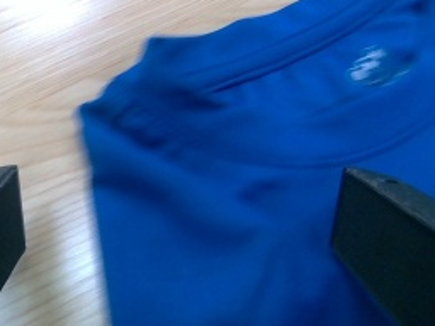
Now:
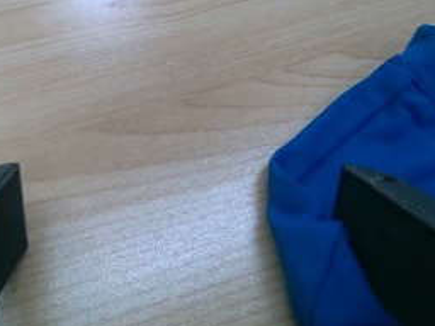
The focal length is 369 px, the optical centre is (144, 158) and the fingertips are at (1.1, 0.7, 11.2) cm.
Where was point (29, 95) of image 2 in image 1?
out of view
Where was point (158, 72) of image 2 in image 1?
out of view
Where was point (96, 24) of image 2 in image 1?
out of view
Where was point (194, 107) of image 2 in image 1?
out of view
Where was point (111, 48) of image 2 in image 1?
out of view
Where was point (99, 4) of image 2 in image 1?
out of view
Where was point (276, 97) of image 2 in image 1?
[17, 140]
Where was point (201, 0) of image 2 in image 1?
out of view
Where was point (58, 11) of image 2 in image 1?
out of view
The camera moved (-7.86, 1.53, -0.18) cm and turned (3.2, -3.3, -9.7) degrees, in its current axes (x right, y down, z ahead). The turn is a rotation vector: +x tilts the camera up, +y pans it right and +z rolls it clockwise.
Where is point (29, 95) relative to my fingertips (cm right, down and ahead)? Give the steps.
Match in image 1: out of view, so can't triangulate
Depth by eye ≈ 12.4 cm
Right of the camera = (x − centre x) × depth ÷ focal length = (29 − 144) × 12.4 ÷ 369 = -3.9 cm
Down from the camera = (y − centre y) × depth ÷ focal length = (95 − 158) × 12.4 ÷ 369 = -2.1 cm
Offset = (right, down, depth) − fingertips = (-3.9, -2.1, 12.4) − (1.1, 0.7, 11.2) = (-5.0, -2.8, 1.2) cm
Between the fingers? no
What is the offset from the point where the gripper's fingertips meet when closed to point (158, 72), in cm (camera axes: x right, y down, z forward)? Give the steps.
Match in image 1: out of view, so can't triangulate
Depth by eye ≈ 12.9 cm
Right of the camera = (x − centre x) × depth ÷ focal length = (158 − 144) × 12.9 ÷ 369 = 0.5 cm
Down from the camera = (y − centre y) × depth ÷ focal length = (72 − 158) × 12.9 ÷ 369 = -3.0 cm
Offset = (right, down, depth) − fingertips = (0.5, -3.0, 12.9) − (1.1, 0.7, 11.2) = (-0.6, -3.7, 1.7) cm
Between the fingers? no
